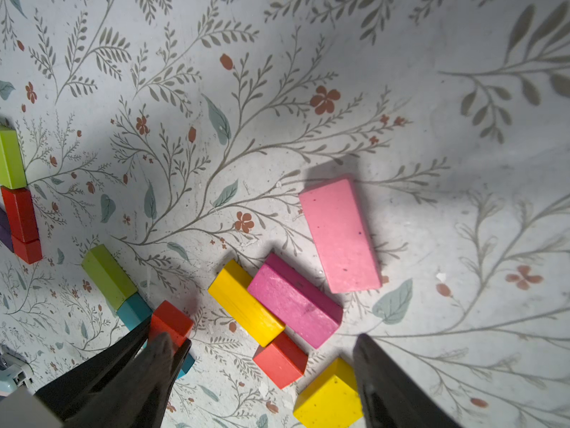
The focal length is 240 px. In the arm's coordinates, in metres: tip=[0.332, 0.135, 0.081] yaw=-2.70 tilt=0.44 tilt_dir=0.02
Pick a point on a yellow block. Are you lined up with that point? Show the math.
Yellow block: pixel (229, 291)
Going straight down, the gripper lands at: (310, 260)
Error right in the picture ≈ -0.056 m
Error up in the picture ≈ -0.030 m
Picture right, in the arm's axes = (cos(yaw), sin(yaw)) = (cos(-2.70), sin(-2.70)) = (-0.904, -0.427)
Picture up, in the arm's axes = (-sin(yaw), cos(yaw)) = (0.427, -0.904)
Move = error right * picture right + error up * picture up = -0.056 * (-0.904, -0.427) + (-0.030) * (0.427, -0.904) = (0.038, 0.051) m
Goal = tip + move = (0.332, 0.135) + (0.038, 0.051) = (0.370, 0.186) m
Length of the move = sqrt(0.038^2 + 0.051^2) = 0.064 m
Lined up (within 0.02 m)? 0.064 >= 0.02, so no
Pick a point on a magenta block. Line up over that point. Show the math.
Magenta block: pixel (309, 312)
Going straight down, the gripper lands at: (310, 260)
Error right in the picture ≈ 0.005 m
Error up in the picture ≈ -0.028 m
Picture right, in the arm's axes = (cos(yaw), sin(yaw)) = (cos(-2.70), sin(-2.70)) = (-0.904, -0.427)
Picture up, in the arm's axes = (-sin(yaw), cos(yaw)) = (0.427, -0.904)
Move = error right * picture right + error up * picture up = 0.005 * (-0.904, -0.427) + (-0.028) * (0.427, -0.904) = (-0.016, 0.023) m
Goal = tip + move = (0.332, 0.135) + (-0.016, 0.023) = (0.316, 0.158) m
Length of the move = sqrt((-0.016)^2 + 0.023^2) = 0.028 m
Lined up to begin with (within 0.02 m)? 0.028 >= 0.02, so no
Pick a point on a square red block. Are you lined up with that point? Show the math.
Square red block: pixel (281, 358)
Going straight down, the gripper lands at: (310, 260)
Error right in the picture ≈ -0.014 m
Error up in the picture ≈ -0.073 m
Picture right, in the arm's axes = (cos(yaw), sin(yaw)) = (cos(-2.70), sin(-2.70)) = (-0.904, -0.427)
Picture up, in the arm's axes = (-sin(yaw), cos(yaw)) = (0.427, -0.904)
Move = error right * picture right + error up * picture up = -0.014 * (-0.904, -0.427) + (-0.073) * (0.427, -0.904) = (-0.019, 0.072) m
Goal = tip + move = (0.332, 0.135) + (-0.019, 0.072) = (0.313, 0.207) m
Length of the move = sqrt((-0.019)^2 + 0.072^2) = 0.074 m
Lined up (within 0.02 m)? 0.074 >= 0.02, so no
